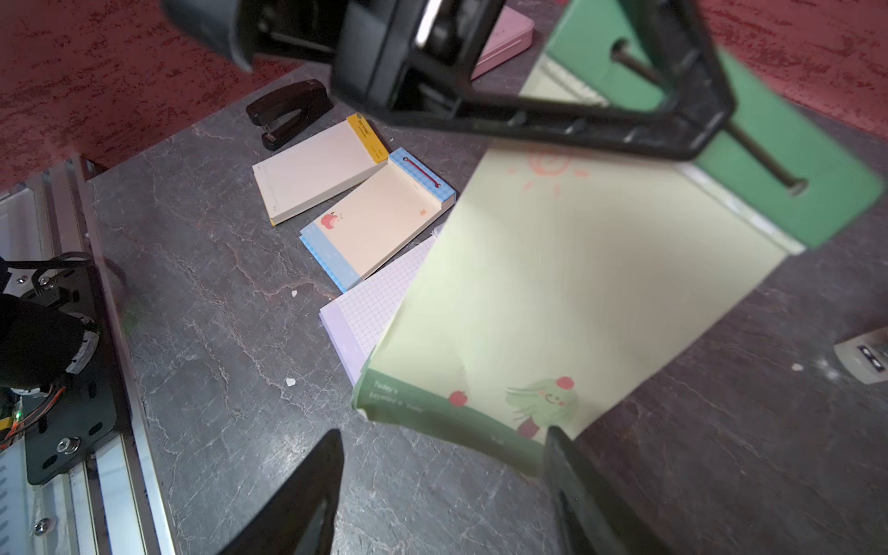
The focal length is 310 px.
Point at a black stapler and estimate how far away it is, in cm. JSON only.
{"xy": [303, 99], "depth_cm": 40.1}
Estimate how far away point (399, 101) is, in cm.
6.9
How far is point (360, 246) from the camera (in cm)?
31.4
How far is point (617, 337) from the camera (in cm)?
10.7
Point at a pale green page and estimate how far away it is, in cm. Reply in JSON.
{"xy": [587, 262], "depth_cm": 9.8}
